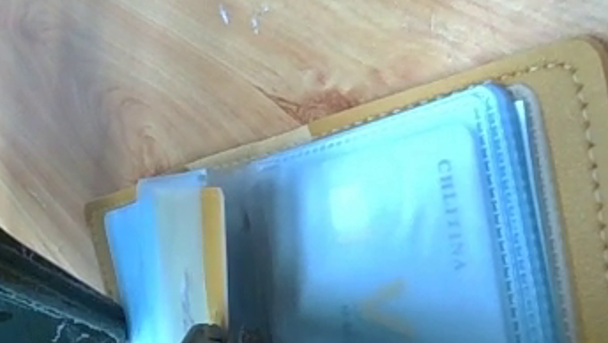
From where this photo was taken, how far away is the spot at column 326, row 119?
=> 0.153 metres.
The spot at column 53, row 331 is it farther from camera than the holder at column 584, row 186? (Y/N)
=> Y.
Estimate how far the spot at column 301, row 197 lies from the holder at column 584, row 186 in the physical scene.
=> 0.054 metres.
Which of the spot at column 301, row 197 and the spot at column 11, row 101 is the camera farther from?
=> The spot at column 11, row 101.
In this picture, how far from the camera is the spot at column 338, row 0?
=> 0.149 metres.
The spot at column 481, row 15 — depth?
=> 0.128 metres.
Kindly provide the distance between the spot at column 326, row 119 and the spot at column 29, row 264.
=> 0.095 metres.
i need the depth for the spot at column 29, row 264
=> 0.195 metres.
